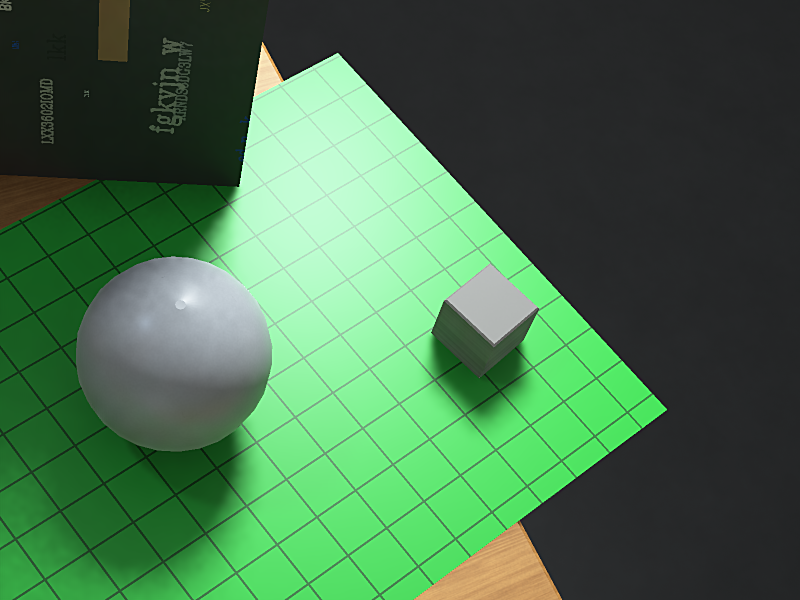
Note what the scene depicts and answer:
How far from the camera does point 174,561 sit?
0.529 metres

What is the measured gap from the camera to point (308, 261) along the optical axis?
601 mm

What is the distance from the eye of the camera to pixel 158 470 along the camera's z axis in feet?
1.789

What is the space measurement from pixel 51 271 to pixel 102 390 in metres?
0.087

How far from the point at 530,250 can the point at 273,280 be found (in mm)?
1119

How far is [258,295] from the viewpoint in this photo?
0.589 m

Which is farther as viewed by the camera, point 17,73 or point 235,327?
point 17,73

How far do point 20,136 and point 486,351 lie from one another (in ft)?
0.624

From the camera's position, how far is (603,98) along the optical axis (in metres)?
1.827

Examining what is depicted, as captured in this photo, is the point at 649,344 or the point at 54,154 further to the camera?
the point at 649,344

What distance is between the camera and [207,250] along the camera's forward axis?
1.953 feet

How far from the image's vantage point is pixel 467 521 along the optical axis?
556mm

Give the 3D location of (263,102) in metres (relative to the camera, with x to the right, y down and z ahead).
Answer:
(-0.056, -0.081, 0.637)

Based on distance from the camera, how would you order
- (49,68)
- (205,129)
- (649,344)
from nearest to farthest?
(49,68) < (205,129) < (649,344)

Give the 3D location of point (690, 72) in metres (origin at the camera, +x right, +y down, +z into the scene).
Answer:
(0.351, -0.275, 1.873)

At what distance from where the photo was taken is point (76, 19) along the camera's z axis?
0.522 metres

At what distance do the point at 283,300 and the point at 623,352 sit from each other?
1.098 meters

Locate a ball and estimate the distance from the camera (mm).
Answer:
[173,354], 499 mm
